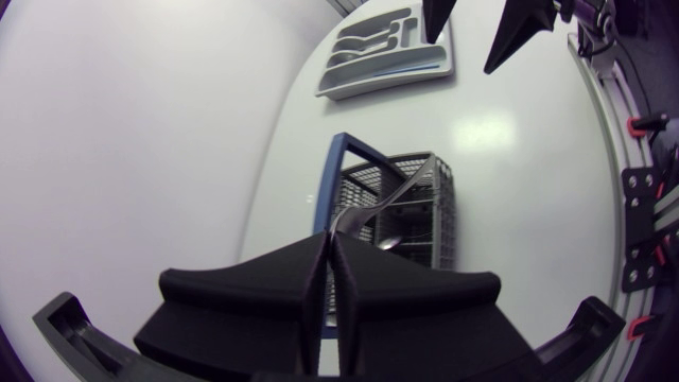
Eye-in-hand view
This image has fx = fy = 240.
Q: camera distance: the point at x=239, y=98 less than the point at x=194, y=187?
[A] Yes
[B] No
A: [B] No
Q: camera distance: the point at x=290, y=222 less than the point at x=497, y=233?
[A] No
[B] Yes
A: [A] No
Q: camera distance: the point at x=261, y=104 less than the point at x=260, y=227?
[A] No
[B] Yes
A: [A] No
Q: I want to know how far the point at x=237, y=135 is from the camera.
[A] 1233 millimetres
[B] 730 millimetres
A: [B] 730 millimetres
